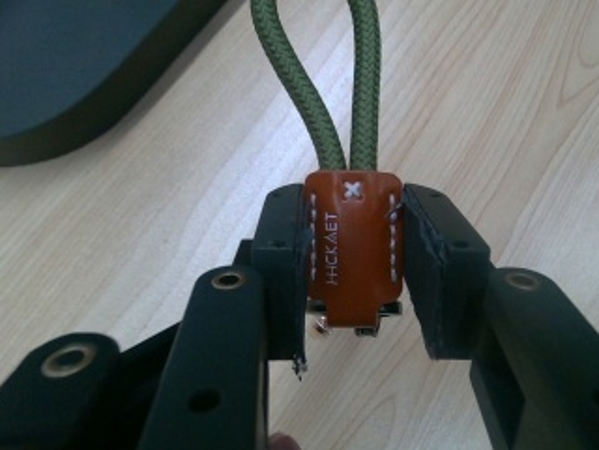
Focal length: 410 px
How much distance separates the camera from pixel <437, 104>?
Answer:
about 21.4 centimeters
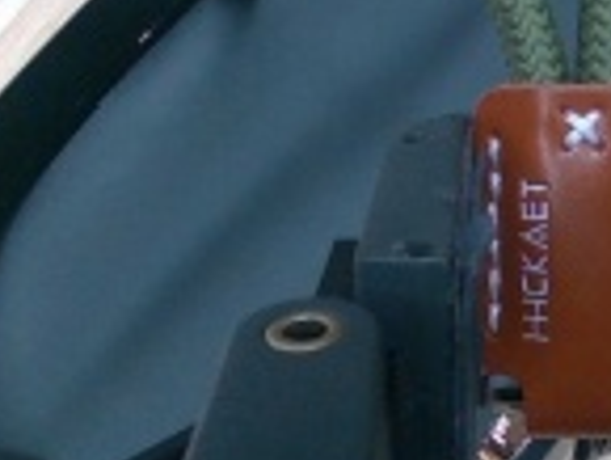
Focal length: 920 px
How much distance separates the camera from pixel <217, 263>?
Answer:
about 25.3 centimeters
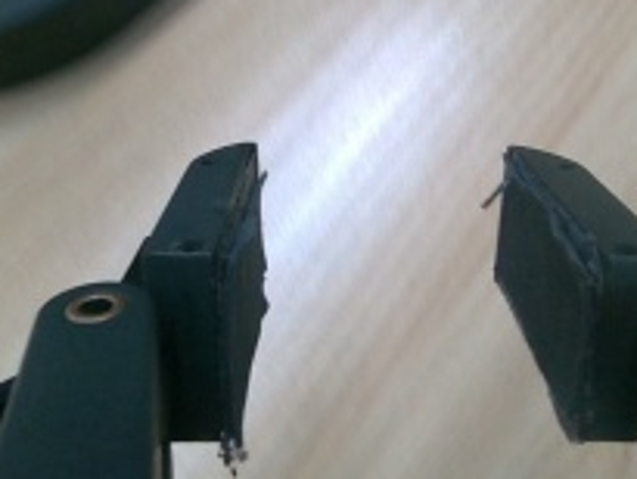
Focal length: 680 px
How much distance separates the camera from pixel <97, 430>?
Answer:
about 6.0 centimeters
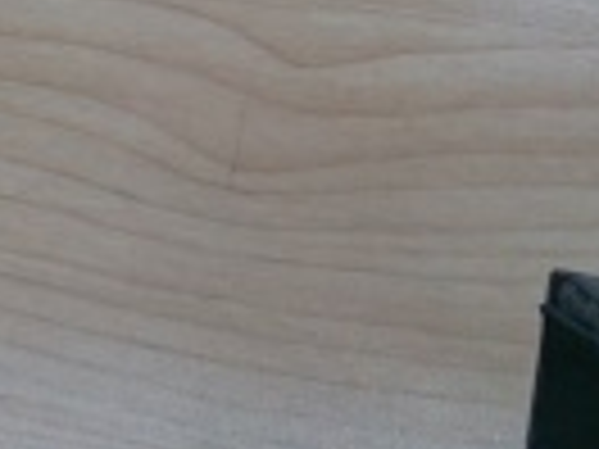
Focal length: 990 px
How much distance separates the camera from pixel <120, 111>?
Answer:
about 17.2 centimeters
